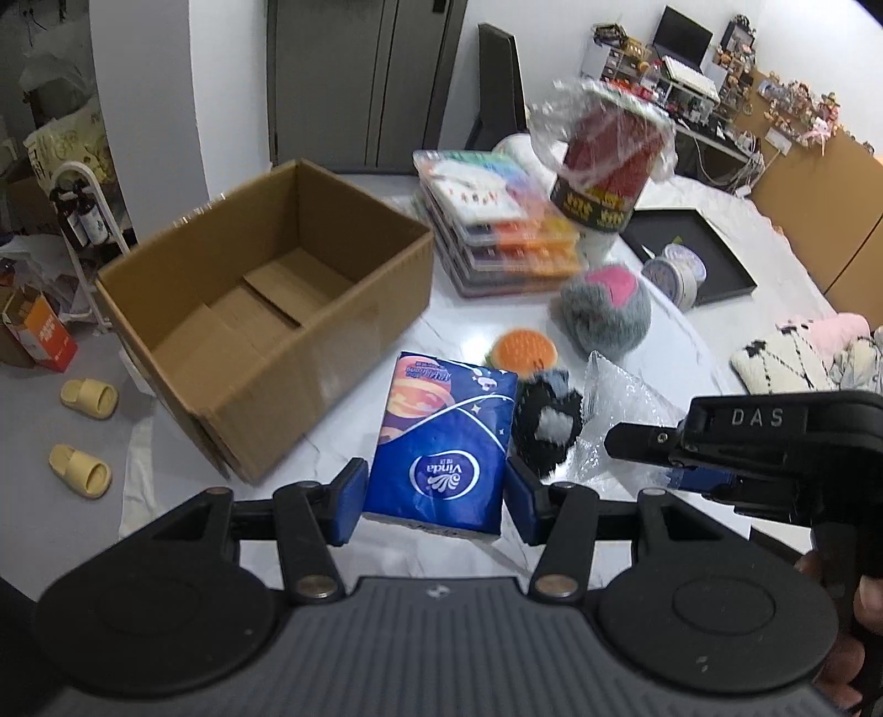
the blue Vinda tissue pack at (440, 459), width 4.6 centimeters
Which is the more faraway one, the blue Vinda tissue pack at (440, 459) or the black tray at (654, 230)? The black tray
